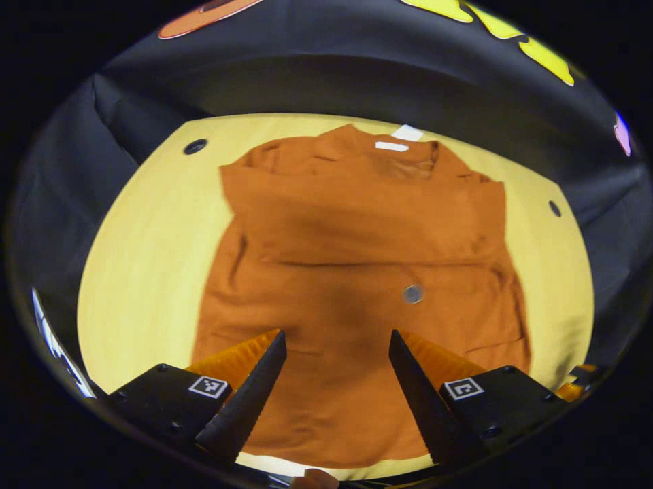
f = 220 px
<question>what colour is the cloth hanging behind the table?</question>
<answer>the cloth behind the table is black.</answer>
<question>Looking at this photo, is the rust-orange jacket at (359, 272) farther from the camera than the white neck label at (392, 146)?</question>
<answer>No.</answer>
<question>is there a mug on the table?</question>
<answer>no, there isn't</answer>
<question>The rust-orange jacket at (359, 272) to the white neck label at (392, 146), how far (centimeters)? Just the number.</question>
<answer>26.3</answer>
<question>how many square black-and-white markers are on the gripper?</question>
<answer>two</answer>
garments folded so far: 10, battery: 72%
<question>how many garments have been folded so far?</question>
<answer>10 garments have been folded so far.</answer>
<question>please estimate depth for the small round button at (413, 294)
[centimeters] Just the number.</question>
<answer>22.8</answer>
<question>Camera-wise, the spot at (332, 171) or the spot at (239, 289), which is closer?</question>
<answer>spot at (239, 289)</answer>
